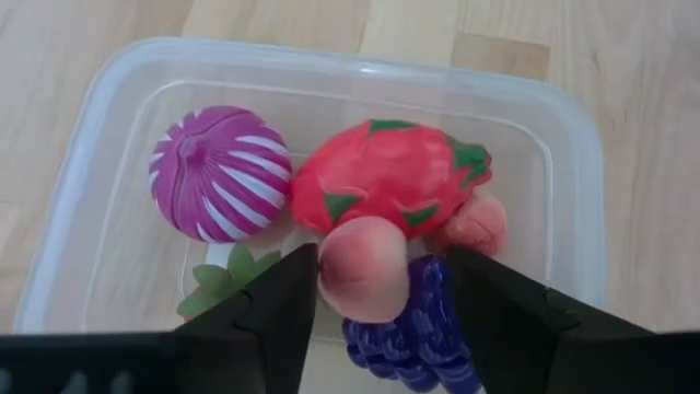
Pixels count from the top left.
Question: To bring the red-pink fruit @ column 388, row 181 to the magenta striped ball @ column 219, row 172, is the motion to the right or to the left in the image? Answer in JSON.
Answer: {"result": "left"}

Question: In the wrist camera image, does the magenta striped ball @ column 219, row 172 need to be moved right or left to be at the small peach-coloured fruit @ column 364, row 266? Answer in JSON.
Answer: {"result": "right"}

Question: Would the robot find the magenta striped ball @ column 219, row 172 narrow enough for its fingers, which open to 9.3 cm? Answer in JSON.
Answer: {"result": true}

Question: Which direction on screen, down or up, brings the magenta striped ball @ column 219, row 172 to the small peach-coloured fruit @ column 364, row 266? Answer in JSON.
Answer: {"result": "down"}

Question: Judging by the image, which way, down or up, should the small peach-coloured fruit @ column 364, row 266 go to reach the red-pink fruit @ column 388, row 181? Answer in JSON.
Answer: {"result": "up"}

